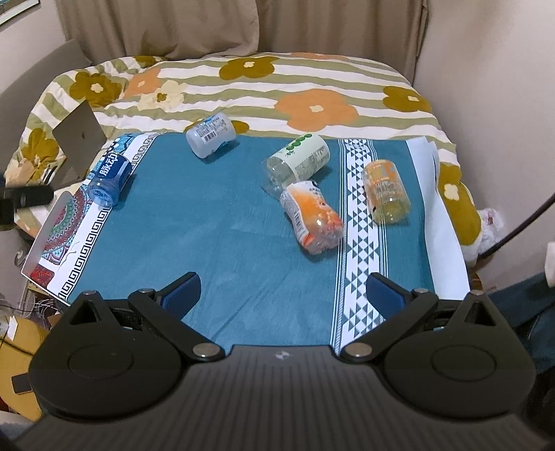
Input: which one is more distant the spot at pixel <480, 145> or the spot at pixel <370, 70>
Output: The spot at pixel <370, 70>.
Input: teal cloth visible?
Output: Yes.
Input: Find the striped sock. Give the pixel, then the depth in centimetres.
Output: Not in the image.
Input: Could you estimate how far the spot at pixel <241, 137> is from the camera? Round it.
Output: 49 centimeters.
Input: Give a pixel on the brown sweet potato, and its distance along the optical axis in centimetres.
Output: No brown sweet potato in this image.
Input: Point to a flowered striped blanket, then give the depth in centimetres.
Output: <312, 90>, 91 centimeters
